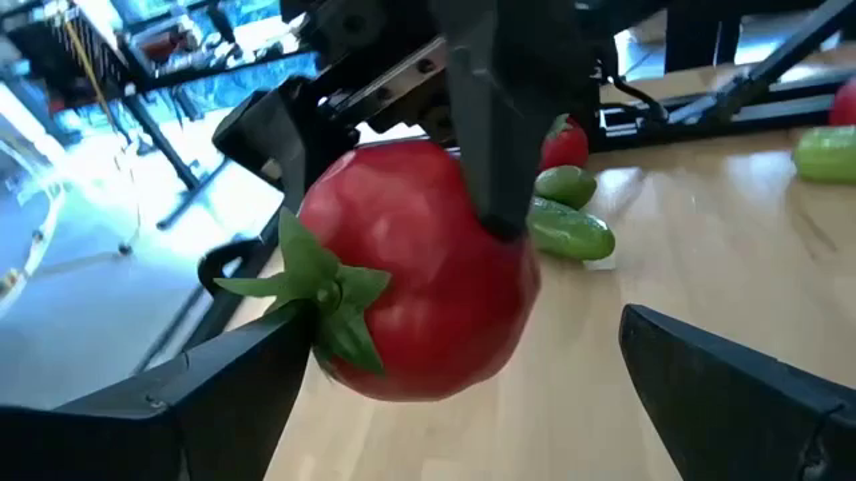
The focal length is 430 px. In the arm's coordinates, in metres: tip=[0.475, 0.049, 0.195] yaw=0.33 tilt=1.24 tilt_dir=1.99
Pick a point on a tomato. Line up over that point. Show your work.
Tomato: pixel (415, 267)
Going straight down, the gripper lands at: (471, 320)
Offset right in the image ≈ -0.008 m
Offset up in the image ≈ -0.002 m
Image right, in the arm's axes = (cos(yaw), sin(yaw)) = (cos(0.33), sin(0.33)) = (0.946, 0.324)
Image up, in the arm's axes = (-sin(yaw), cos(yaw)) = (-0.324, 0.946)
Move = offset right × image right + offset up × image up = -0.008 × (0.946, 0.324) + (-0.002) × (-0.324, 0.946) = (-0.007, -0.004) m
New position = tip + move = (0.475, 0.049) + (-0.007, -0.004) = (0.468, 0.045) m
Distance to move = √((-0.007)² + (-0.004)²) = 0.008 m
Lined up to begin with (within 0.02 m)? 0.008 < 0.02, so yes
